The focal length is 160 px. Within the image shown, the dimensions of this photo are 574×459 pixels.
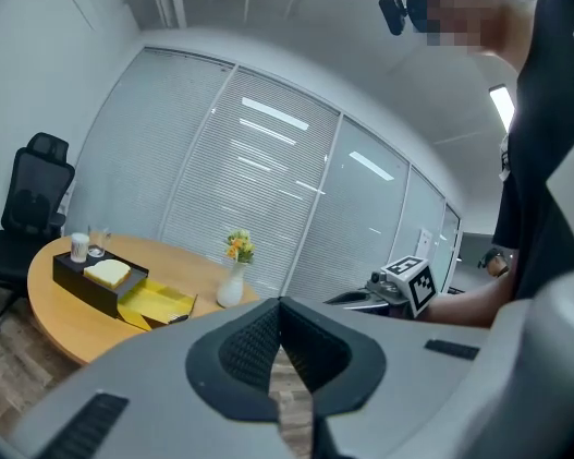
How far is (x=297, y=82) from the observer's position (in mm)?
1229

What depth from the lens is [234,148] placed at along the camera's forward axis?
1146 millimetres

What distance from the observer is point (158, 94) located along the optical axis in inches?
34.64

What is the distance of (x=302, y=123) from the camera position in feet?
4.187

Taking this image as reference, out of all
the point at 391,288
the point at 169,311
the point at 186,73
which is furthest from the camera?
the point at 186,73

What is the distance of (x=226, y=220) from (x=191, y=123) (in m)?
0.842

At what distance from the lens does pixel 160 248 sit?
0.892 meters

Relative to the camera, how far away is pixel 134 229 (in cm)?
99.1

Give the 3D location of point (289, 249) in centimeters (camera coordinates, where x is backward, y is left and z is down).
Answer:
(-137.1, -1.9, 16.4)

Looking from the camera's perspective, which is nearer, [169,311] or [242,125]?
[169,311]

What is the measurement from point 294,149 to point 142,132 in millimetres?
1298

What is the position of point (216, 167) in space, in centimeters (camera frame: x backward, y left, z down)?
(-112.4, 53.8, -47.0)

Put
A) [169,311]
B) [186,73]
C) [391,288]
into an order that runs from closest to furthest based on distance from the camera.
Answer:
[391,288] < [169,311] < [186,73]

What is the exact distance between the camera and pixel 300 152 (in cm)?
130.0

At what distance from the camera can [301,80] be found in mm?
1235

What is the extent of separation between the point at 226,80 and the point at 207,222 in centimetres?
125.7

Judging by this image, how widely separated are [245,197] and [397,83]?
8.105ft

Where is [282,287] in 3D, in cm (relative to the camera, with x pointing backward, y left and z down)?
(-139.6, 3.4, 50.1)

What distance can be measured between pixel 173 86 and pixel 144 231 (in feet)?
4.155

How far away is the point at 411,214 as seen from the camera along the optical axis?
1.787m

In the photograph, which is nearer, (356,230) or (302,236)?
(302,236)

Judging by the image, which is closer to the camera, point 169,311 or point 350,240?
point 169,311

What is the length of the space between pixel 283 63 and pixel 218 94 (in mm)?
765
